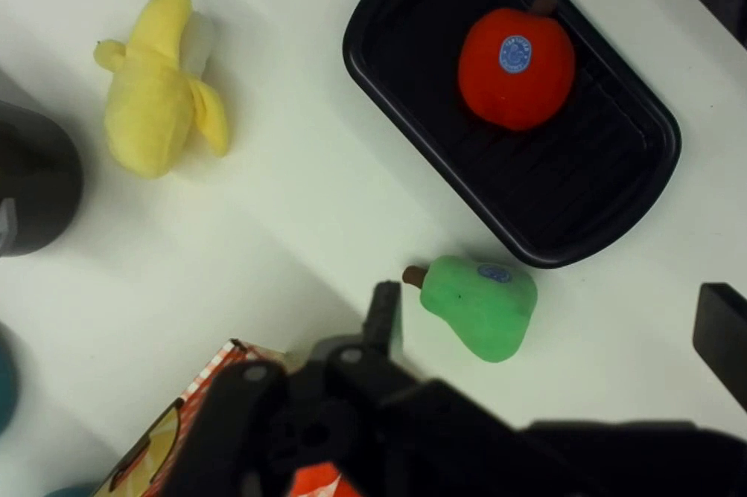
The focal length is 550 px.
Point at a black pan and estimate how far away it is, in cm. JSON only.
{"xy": [596, 191], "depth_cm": 41.9}
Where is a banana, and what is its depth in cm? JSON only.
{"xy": [151, 111], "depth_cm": 36.1}
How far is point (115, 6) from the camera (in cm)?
41.7
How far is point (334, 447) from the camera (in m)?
0.116
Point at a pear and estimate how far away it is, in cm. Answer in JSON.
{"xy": [480, 307], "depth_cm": 36.5}
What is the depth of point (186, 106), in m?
0.376
